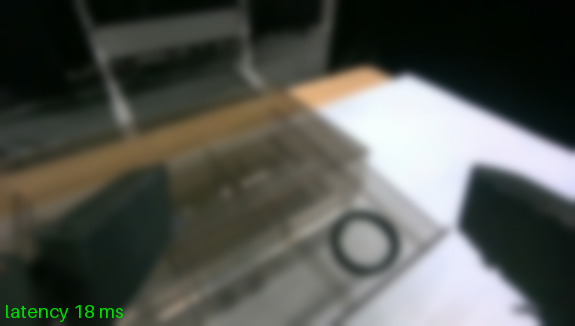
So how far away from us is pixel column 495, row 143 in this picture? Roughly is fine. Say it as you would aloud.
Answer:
sixteen inches
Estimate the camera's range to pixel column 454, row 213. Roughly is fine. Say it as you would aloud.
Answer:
twelve inches
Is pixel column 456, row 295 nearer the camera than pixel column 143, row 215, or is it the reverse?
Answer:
pixel column 143, row 215
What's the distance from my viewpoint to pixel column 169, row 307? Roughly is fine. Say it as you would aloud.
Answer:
seven inches
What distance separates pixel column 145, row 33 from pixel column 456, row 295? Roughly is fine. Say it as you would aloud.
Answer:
sixty-four inches
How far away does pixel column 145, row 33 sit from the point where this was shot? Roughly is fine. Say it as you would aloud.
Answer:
fifty-seven inches
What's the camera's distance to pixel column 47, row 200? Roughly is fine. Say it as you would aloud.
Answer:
eight inches
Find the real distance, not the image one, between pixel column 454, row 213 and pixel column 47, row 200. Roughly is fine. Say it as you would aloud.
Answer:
fourteen inches
